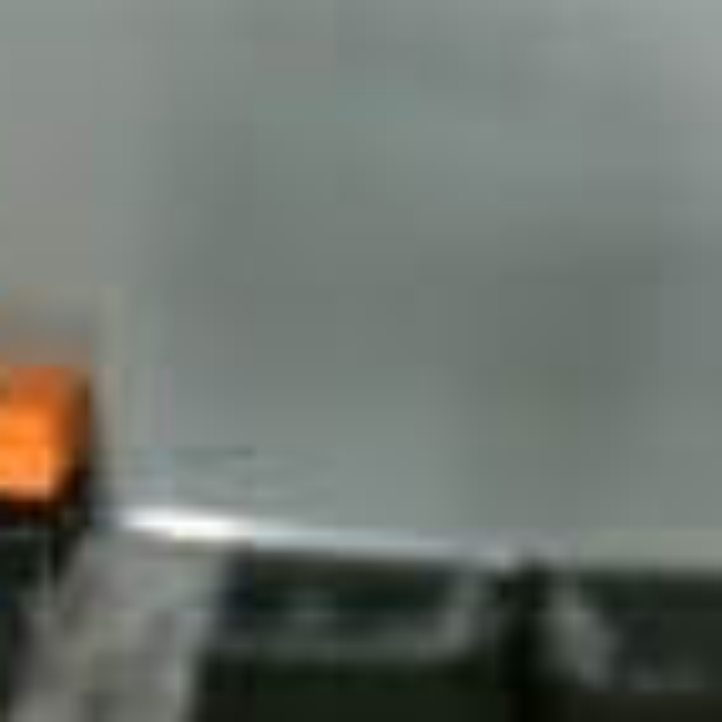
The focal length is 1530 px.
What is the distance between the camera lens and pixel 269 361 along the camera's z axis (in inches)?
9.34

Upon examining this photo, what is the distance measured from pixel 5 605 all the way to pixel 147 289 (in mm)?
55

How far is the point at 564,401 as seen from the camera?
23.3cm

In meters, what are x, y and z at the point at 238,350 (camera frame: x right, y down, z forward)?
(-0.019, -0.001, 0.237)

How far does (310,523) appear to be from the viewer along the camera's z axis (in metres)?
0.248

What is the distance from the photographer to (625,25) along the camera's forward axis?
21.1cm

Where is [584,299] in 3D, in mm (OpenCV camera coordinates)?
(33, -9, 226)

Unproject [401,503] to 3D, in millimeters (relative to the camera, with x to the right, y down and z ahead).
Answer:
(6, 23, 244)

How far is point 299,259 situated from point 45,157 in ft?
0.129

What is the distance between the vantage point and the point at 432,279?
0.749 feet

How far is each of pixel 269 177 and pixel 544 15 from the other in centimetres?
4.5

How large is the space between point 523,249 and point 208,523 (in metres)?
0.070

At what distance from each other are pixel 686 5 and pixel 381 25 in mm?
41

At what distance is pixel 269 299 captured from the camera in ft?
0.764

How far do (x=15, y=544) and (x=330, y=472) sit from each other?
0.163 feet

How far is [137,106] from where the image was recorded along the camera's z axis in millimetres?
224

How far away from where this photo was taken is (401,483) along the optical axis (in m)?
0.243

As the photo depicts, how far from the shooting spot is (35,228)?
234 millimetres

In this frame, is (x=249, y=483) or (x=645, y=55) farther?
(x=249, y=483)
